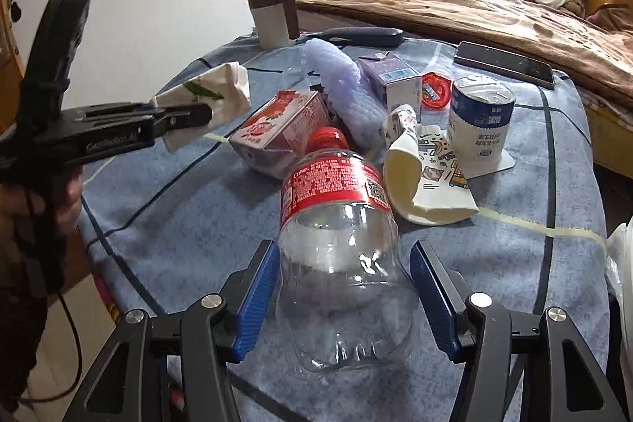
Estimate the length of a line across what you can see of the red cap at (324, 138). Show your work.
Real span ≈ 2.4 cm
Opposite edges: (308, 140), (344, 137)
Span in the image = √((344 − 308)² + (140 − 137)²) = 36 px
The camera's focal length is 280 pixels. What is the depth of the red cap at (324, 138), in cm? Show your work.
Distance = focal length × real span / span in the image = 280 × 2.4 / 36 = 18.7 cm
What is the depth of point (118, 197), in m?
0.23
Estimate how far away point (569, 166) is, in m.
0.18
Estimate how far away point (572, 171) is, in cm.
17.7
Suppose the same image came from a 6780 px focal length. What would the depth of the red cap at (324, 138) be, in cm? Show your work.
Distance = focal length × real span / span in the image = 6780 × 2.4 / 36 = 452.0 cm
